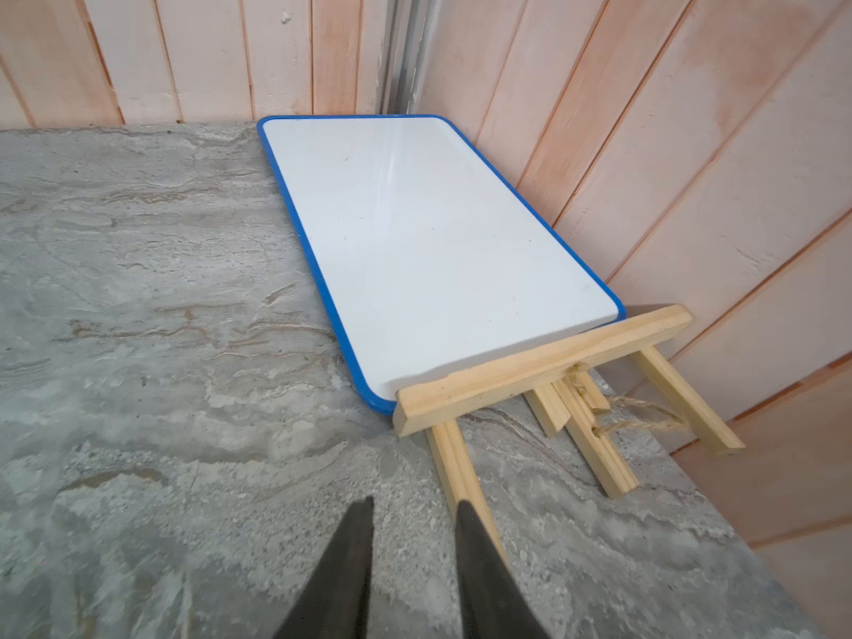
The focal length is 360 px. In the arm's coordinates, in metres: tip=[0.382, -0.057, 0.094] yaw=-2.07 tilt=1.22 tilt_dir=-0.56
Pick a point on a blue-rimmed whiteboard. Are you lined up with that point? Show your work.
Blue-rimmed whiteboard: at (436, 247)
Going straight down, the gripper lands at: (382, 577)
Gap right in the image: about 0.024 m
Gap up in the image: about 0.196 m
Image right, in the arm's axes = (cos(yaw), sin(yaw)) = (cos(-2.07), sin(-2.07)) = (-0.479, -0.878)
Image up, in the arm's axes = (-sin(yaw), cos(yaw)) = (0.878, -0.479)
Move = gap right * image right + gap up * image up = 0.024 * (-0.479, -0.878) + 0.196 * (0.878, -0.479) = (0.161, -0.115) m
Target = tip + move = (0.382, -0.057) + (0.161, -0.115) = (0.543, -0.172) m
Length of the move = sqrt(0.161^2 + (-0.115)^2) = 0.198 m
Lined up (within 0.02 m)? 0.198 >= 0.02, so no
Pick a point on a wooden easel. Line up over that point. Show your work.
Wooden easel: at (543, 371)
Going straight down, the gripper lands at: (382, 577)
Gap right in the image: about 0.078 m
Gap up in the image: about 0.087 m
Image right, in the arm's axes = (cos(yaw), sin(yaw)) = (cos(-2.07), sin(-2.07)) = (-0.479, -0.878)
Image up, in the arm's axes = (-sin(yaw), cos(yaw)) = (0.878, -0.479)
Move = gap right * image right + gap up * image up = 0.078 * (-0.479, -0.878) + 0.087 * (0.878, -0.479) = (0.039, -0.110) m
Target = tip + move = (0.382, -0.057) + (0.039, -0.110) = (0.421, -0.167) m
Length of the move = sqrt(0.039^2 + (-0.110)^2) = 0.117 m
Lined up already (within 0.02 m)? 0.117 >= 0.02, so no
